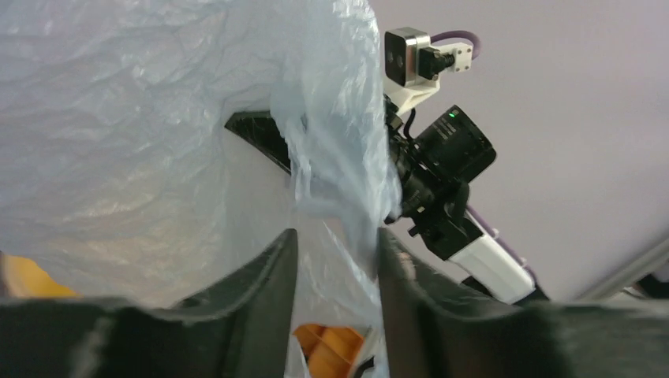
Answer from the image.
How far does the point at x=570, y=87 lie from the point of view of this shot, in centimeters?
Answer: 53.5 cm
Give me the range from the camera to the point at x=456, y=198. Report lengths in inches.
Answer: 13.0 in
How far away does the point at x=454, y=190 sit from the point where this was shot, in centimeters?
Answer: 33.2 cm
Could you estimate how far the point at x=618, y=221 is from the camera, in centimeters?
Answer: 58.7 cm
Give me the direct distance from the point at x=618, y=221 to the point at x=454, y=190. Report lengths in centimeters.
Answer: 45.6 cm
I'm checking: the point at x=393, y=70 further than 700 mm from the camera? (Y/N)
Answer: N
